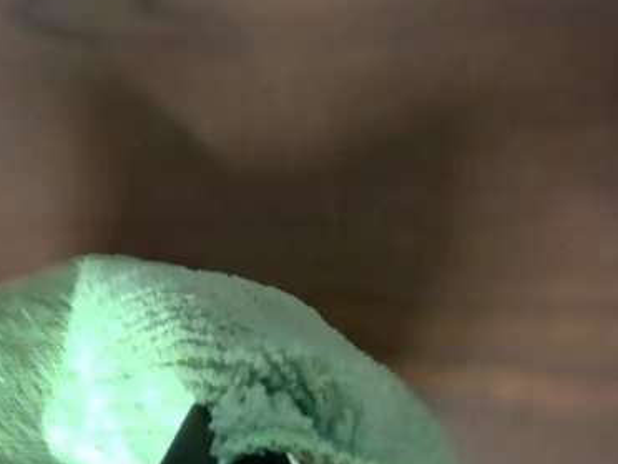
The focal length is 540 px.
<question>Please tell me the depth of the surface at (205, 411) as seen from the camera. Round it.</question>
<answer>8 cm</answer>
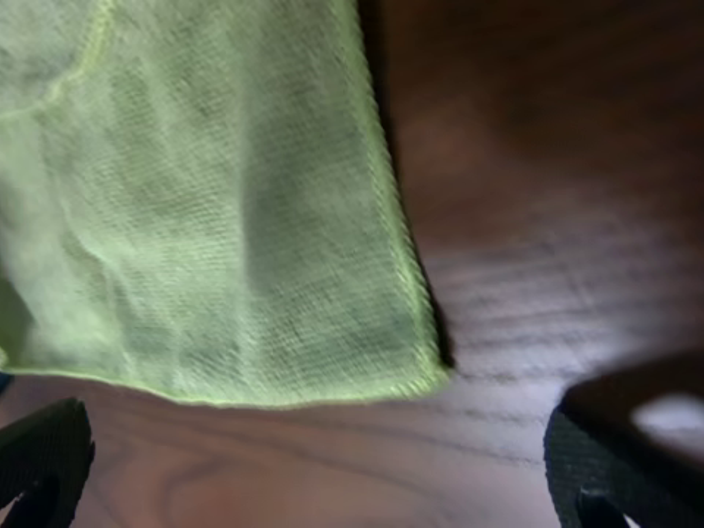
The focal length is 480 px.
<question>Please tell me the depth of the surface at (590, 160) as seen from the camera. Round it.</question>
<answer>8 cm</answer>
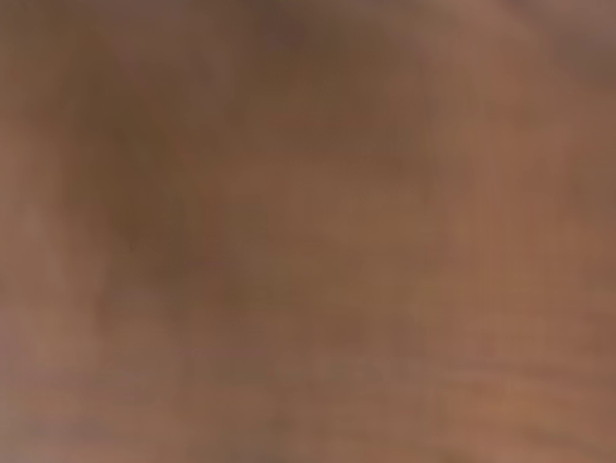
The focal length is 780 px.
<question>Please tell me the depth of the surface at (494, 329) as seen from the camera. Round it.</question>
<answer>37 cm</answer>
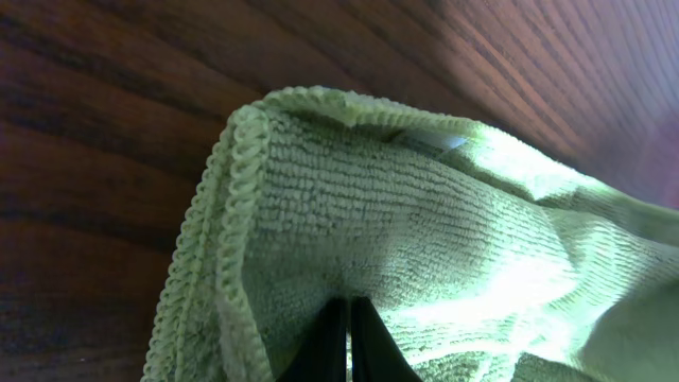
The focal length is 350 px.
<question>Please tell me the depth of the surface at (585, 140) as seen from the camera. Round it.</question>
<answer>17 cm</answer>
